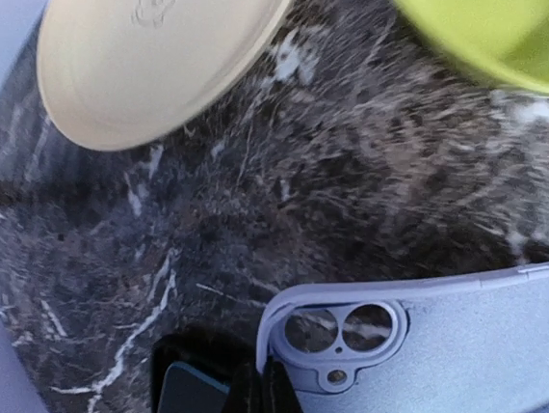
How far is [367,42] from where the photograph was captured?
5.22 inches

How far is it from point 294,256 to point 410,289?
2.43 inches

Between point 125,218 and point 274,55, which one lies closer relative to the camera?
point 274,55

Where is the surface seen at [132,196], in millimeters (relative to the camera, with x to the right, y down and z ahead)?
(-84, -6, 183)

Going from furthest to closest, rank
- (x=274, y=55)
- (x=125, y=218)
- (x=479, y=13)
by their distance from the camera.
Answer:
1. (x=125, y=218)
2. (x=274, y=55)
3. (x=479, y=13)

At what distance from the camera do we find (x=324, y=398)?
4.34 inches

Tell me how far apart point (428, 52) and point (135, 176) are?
167 millimetres

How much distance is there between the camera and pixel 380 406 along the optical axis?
11.0cm

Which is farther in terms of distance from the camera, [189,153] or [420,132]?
[189,153]

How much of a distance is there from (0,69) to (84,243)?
10.33 inches

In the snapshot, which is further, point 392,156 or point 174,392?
point 174,392

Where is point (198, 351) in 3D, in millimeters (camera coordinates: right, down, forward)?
(-40, 79, 165)

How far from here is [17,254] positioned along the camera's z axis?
0.244 metres

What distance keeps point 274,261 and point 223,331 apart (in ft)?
0.161

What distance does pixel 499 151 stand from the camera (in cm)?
11.5

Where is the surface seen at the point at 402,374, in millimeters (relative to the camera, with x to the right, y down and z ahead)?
(49, 64, 109)

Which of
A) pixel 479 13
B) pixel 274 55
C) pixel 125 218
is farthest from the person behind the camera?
pixel 125 218

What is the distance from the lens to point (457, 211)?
0.123 m

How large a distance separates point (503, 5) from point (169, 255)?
0.680 feet

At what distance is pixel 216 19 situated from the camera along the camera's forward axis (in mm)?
154

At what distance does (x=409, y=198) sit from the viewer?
0.130 meters

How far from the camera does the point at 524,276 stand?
0.104 meters

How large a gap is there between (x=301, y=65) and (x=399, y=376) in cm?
13.9
